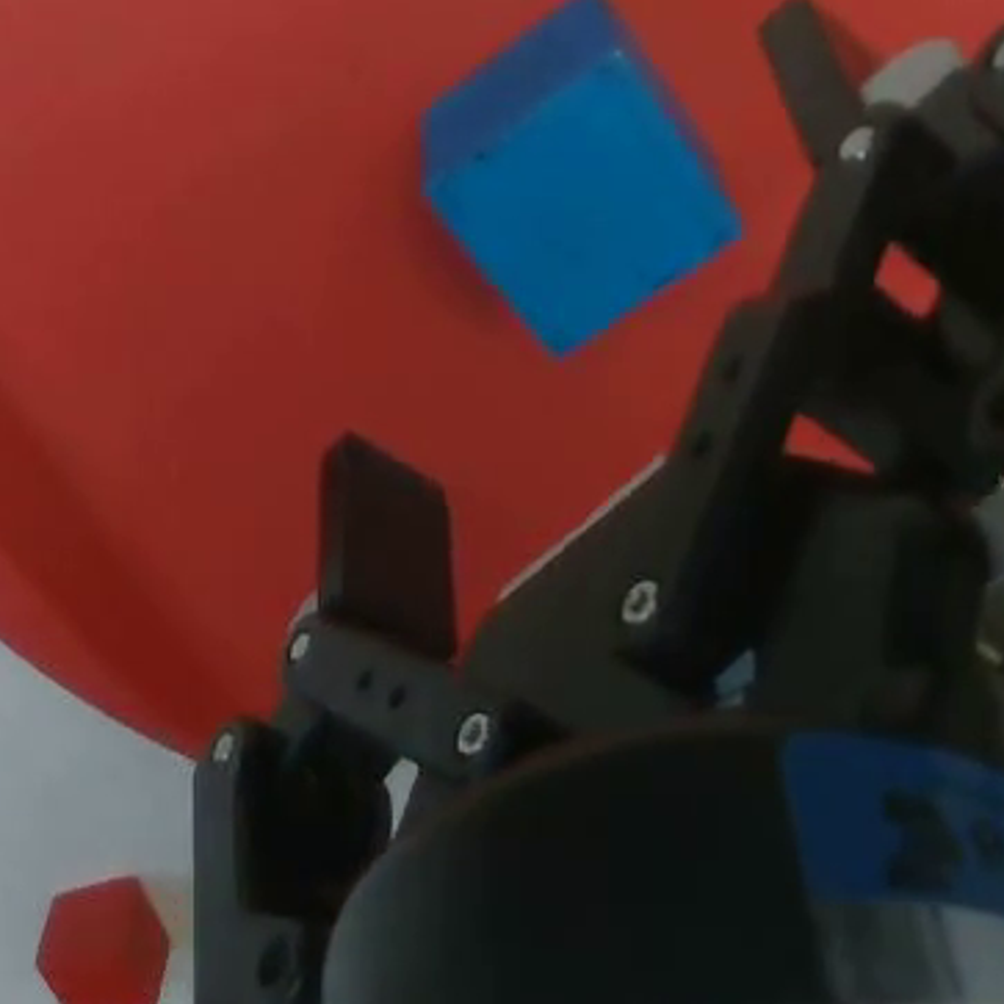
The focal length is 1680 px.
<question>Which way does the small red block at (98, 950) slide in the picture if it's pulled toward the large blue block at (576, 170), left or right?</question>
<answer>Right.</answer>
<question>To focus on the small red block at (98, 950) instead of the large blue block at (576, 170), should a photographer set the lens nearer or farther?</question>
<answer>Farther.</answer>
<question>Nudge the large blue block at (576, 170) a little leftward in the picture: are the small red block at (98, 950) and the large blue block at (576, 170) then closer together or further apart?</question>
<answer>Closer together.</answer>
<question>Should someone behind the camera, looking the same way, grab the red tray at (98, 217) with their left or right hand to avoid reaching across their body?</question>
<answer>Left.</answer>
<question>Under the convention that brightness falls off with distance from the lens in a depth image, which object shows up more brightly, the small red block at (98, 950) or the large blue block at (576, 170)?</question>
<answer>The large blue block.</answer>
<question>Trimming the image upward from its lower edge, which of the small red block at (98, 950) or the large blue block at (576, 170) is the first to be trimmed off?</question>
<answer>The small red block.</answer>
